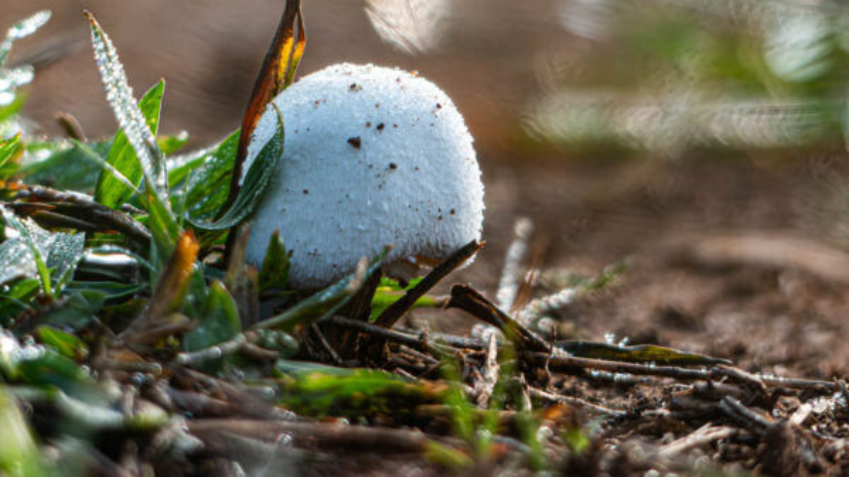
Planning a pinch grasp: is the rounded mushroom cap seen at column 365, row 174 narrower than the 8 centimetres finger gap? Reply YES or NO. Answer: YES.
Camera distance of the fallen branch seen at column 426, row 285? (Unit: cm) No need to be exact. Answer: Approx. 20 centimetres.
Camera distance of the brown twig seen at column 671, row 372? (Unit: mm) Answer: Approx. 198 millimetres.
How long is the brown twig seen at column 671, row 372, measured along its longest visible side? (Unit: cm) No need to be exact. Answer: Approx. 5 centimetres.
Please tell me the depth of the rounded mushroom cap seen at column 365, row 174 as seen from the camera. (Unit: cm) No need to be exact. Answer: Approx. 19 centimetres.
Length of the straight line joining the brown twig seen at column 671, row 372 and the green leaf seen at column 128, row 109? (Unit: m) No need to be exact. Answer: Approx. 0.10 metres.
